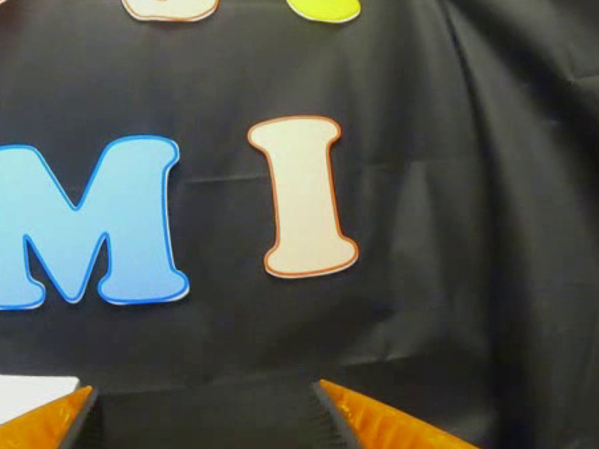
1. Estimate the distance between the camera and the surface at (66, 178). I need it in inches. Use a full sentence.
The distance between the lens and the surface at (66, 178) is 23.7 inches.
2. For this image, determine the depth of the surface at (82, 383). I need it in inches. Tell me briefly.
The surface at (82, 383) sits 23.4 inches from the camera.
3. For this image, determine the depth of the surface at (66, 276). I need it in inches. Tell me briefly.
The surface at (66, 276) sits 23.8 inches from the camera.
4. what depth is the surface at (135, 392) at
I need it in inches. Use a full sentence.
The picture puts the surface at (135, 392) at a depth of 24.5 inches.
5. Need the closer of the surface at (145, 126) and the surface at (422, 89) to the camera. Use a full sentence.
Of the surface at (145, 126) and the surface at (422, 89), the shallower in depth is the surface at (145, 126).
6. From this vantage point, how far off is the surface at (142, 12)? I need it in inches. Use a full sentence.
The estimated depth of the surface at (142, 12) from the camera is 25.1 inches.
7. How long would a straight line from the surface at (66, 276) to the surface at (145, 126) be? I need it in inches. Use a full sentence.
Taking depth into account, the surface at (66, 276) and the surface at (145, 126) are 12.4 inches apart.
